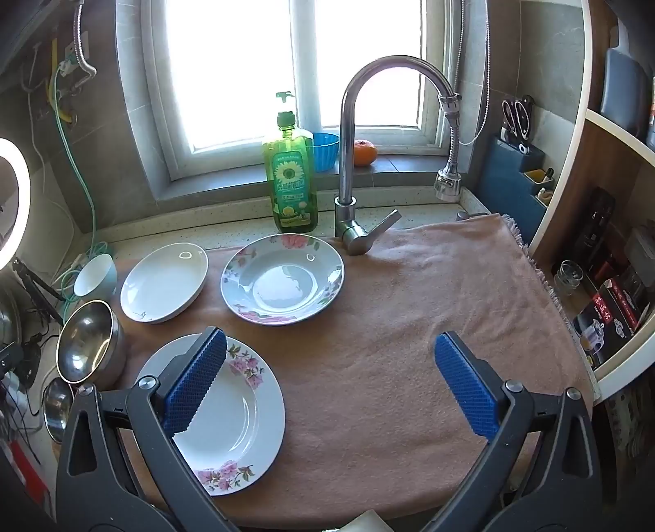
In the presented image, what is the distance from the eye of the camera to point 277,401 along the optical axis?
0.230 meters

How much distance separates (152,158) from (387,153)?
615mm

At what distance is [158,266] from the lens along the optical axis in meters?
0.399

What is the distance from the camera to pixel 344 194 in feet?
1.327

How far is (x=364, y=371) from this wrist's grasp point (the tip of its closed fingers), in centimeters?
18.4

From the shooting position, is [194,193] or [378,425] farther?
[194,193]

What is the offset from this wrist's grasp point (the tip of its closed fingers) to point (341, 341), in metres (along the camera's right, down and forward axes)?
(0.015, 0.069, 0.180)

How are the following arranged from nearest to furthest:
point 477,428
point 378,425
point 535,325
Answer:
point 477,428
point 378,425
point 535,325

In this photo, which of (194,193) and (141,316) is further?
(194,193)

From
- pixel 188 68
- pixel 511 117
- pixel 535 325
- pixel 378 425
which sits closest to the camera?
pixel 378 425

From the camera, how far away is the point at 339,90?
541 mm

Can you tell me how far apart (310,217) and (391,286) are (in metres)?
0.219

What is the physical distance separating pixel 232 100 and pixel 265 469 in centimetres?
71.1

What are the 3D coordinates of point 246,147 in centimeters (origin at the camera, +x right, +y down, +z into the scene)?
(-20.9, -28.2, 57.5)

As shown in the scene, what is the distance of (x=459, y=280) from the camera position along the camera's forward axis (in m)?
0.370

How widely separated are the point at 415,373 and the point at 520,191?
441 millimetres

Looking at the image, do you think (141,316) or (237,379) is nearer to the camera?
(237,379)

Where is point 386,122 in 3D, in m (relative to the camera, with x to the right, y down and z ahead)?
(0.166, -0.395, 0.643)

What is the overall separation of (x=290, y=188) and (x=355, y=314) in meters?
0.255

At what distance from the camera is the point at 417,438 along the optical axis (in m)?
0.215

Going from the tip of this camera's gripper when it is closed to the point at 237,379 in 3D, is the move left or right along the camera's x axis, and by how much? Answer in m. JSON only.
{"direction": "left", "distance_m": 0.108}

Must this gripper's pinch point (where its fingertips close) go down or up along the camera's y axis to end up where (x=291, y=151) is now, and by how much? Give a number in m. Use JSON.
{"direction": "up", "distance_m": 0.218}

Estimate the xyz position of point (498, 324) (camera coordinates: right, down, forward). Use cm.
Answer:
(25.1, 9.8, 30.5)

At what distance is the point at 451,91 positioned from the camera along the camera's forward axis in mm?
282

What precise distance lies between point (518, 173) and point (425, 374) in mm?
460

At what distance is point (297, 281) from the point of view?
1.235ft

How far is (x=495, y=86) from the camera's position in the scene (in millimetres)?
387
